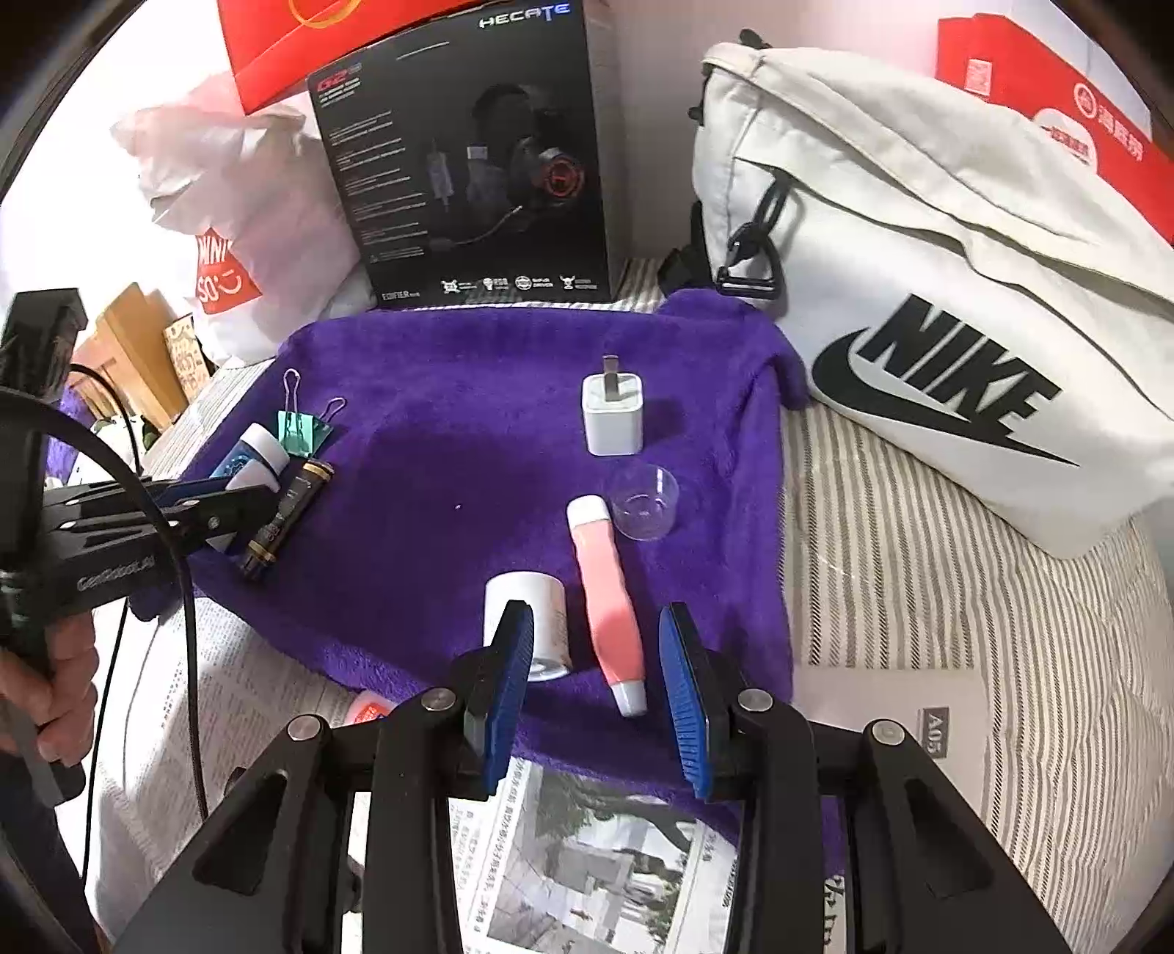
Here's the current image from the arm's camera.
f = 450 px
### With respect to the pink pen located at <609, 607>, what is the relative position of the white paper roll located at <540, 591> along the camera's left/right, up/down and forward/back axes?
23 mm to the left, 8 mm up, 8 mm back

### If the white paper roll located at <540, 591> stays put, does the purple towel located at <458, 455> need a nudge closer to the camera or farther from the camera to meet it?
Closer

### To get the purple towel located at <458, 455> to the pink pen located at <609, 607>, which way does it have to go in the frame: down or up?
Down

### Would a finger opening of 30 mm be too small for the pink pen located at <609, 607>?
No

